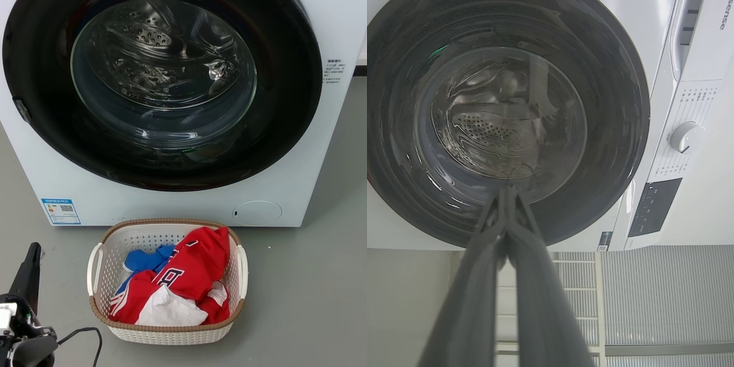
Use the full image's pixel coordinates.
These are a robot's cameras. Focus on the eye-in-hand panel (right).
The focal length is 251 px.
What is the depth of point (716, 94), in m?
0.420
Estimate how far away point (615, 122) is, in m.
0.394
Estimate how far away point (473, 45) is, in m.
0.375
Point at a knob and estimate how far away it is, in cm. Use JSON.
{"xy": [685, 137], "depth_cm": 44.1}
